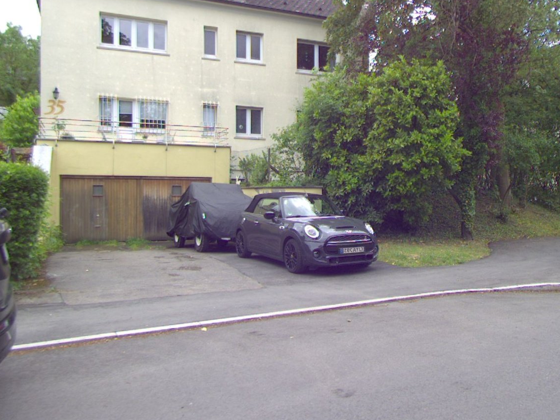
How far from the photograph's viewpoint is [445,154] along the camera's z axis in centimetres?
1191

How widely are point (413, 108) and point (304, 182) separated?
3.39 metres

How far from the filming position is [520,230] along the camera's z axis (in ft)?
50.3

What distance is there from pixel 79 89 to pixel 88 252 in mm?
8182

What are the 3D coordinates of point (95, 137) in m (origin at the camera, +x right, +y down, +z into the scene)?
(-6.60, -2.51, 17.57)

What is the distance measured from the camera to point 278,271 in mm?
8549

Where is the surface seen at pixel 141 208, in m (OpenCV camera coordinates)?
(-4.56, -0.06, 16.19)

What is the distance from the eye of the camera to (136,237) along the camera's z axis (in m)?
15.8

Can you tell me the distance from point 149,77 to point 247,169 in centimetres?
557

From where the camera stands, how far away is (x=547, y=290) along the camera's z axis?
742 centimetres

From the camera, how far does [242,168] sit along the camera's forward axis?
55.6ft

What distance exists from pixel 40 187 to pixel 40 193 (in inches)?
3.2

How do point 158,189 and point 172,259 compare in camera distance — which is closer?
point 172,259

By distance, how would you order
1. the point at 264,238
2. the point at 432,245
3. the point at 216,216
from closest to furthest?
the point at 264,238 → the point at 432,245 → the point at 216,216

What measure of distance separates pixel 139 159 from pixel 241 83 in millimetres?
5674

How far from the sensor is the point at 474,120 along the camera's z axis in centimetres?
1316

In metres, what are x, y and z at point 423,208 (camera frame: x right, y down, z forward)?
(4.51, -0.06, 15.18)

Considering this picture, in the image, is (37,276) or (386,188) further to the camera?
(386,188)

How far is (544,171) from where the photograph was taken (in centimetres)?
1853

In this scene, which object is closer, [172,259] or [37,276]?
[37,276]

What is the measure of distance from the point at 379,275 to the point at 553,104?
17.7 meters

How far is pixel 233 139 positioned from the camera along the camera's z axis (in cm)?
1945

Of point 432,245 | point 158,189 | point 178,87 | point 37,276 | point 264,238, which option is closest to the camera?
point 37,276
